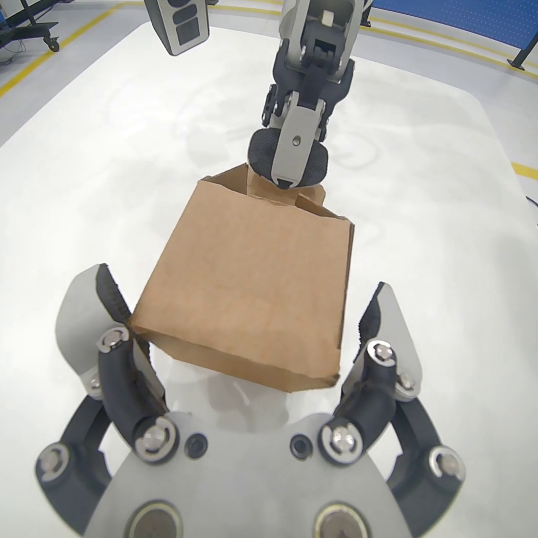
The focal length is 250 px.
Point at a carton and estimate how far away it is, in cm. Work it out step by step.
Position in the image: (246, 285)
Opposite edges: (164, 248), (345, 301)
Apparent span = √((345 − 164)² + (301 − 248)²) = 189 px
Physical span ≈ 8.2 cm
Distance = focal length × physical span ÷ apparent span = 250 × 8.2 ÷ 189 = 10.8 cm
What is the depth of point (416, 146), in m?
0.29
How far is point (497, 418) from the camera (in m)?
0.16
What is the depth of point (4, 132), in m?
1.16
